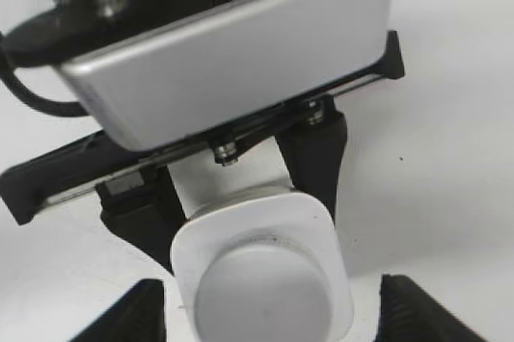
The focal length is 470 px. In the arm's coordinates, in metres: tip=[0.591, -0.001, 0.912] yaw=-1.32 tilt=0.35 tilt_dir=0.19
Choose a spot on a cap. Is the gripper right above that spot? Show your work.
Cap: pixel (262, 318)
Going straight down, the gripper lands at: (273, 301)
Error right in the image: about -0.002 m
Error up in the image: about -0.005 m
Image right, in the arm's axes = (cos(yaw), sin(yaw)) = (cos(-1.32), sin(-1.32)) = (0.248, -0.969)
Image up, in the arm's axes = (-sin(yaw), cos(yaw)) = (0.969, 0.248)
Move = error right * image right + error up * image up = -0.002 * (0.248, -0.969) + (-0.005) * (0.969, 0.248) = (-0.005, 0.001) m
New position = tip + move = (0.591, -0.001) + (-0.005, 0.001) = (0.586, 0.000) m
Distance to move = sqrt((-0.005)^2 + 0.001^2) = 0.005 m
Lined up (within 0.02 m)? 0.005 < 0.02, so yes
